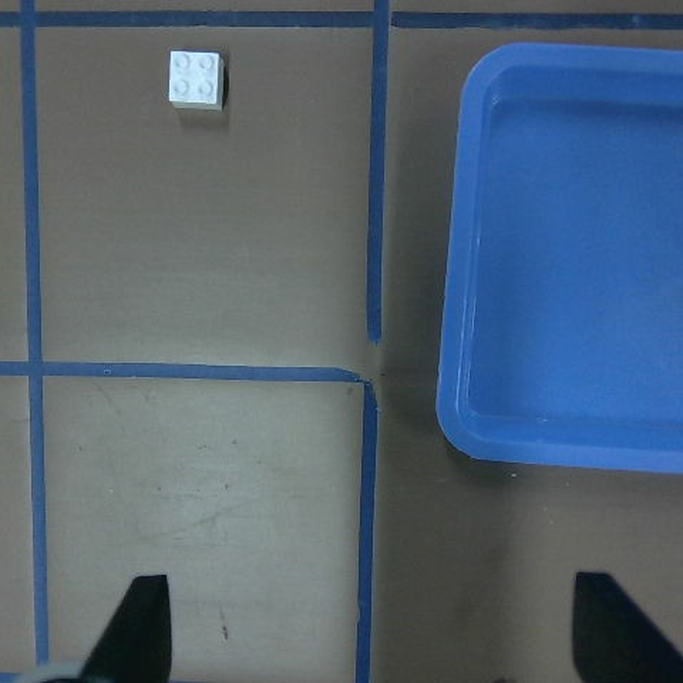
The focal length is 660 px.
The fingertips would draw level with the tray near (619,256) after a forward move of 30.2 centimeters.
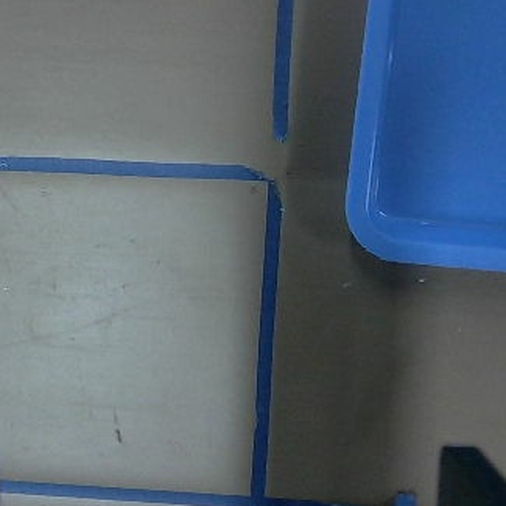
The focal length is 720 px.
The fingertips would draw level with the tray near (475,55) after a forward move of 32.9 centimeters.
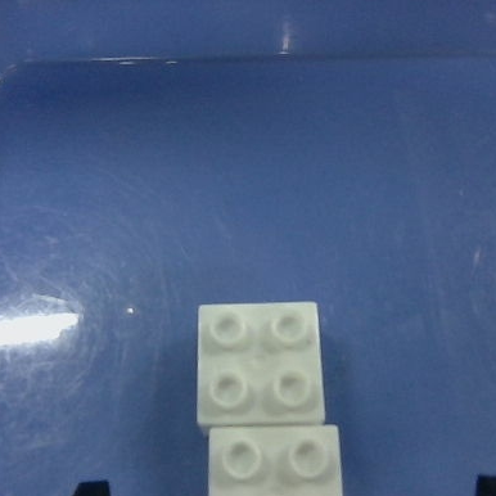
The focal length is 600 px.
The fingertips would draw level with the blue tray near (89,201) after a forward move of 4.5 centimeters.
